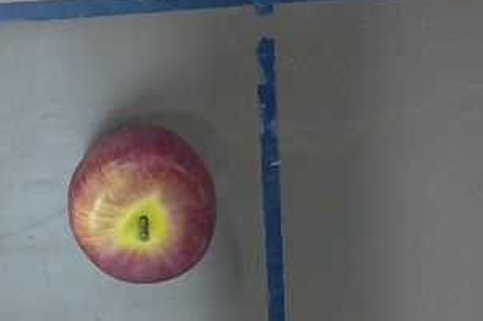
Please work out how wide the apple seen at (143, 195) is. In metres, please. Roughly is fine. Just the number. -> 0.07
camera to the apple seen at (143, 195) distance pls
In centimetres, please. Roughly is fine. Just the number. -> 35
